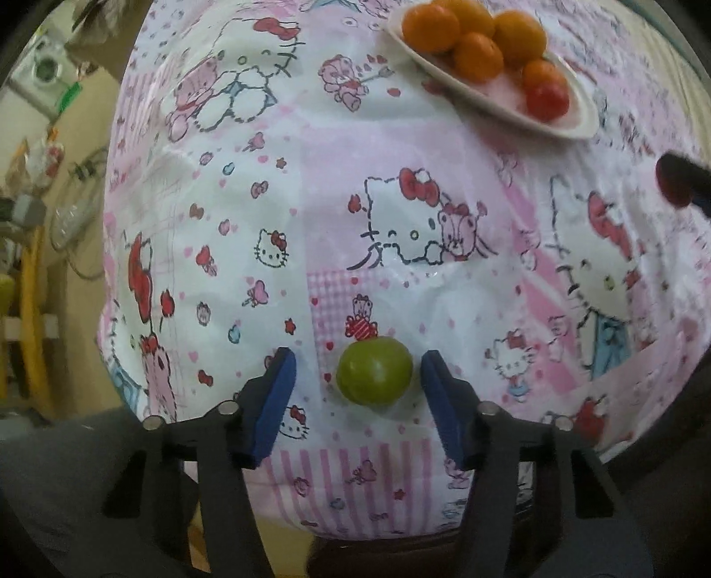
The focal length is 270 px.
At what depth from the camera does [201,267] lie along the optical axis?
0.12 meters

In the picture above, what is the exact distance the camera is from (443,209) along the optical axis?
13.7cm

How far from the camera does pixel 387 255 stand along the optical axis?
13.0 cm

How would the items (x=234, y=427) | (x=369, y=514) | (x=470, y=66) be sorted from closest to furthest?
(x=234, y=427)
(x=369, y=514)
(x=470, y=66)

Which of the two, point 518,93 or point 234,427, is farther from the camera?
point 518,93

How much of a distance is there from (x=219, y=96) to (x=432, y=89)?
140mm

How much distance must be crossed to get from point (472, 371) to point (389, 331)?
0.154 ft

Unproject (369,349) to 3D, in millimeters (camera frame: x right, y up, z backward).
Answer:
(5, -25, -107)

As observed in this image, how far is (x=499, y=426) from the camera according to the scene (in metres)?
0.07

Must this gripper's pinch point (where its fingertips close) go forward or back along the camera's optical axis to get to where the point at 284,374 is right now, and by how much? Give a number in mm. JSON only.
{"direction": "back", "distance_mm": 29}

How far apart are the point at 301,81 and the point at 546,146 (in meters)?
0.18

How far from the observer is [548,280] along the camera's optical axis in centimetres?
13.4

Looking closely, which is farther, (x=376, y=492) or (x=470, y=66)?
(x=470, y=66)

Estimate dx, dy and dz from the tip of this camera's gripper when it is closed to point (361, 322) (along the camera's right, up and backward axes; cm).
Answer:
(0.2, 1.8, 0.6)

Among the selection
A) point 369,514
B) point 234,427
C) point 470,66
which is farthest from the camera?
point 470,66

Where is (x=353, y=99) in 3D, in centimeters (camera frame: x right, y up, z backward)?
(-0.2, 11.3, -13.8)

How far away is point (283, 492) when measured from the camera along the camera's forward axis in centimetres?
10.7

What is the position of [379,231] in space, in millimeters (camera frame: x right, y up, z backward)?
(11, 26, -130)

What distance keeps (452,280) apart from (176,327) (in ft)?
0.46

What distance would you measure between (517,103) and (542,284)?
14.9 centimetres

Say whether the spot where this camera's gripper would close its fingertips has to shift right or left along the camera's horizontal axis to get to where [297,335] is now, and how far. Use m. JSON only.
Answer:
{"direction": "left", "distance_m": 0.026}

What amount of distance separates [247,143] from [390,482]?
0.19m

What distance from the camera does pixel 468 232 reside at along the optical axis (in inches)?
5.40

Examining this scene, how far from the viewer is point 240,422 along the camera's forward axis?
0.07 meters

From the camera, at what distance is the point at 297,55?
0.448 feet

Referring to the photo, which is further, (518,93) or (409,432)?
(518,93)

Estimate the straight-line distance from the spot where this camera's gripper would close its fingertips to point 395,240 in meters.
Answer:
0.06
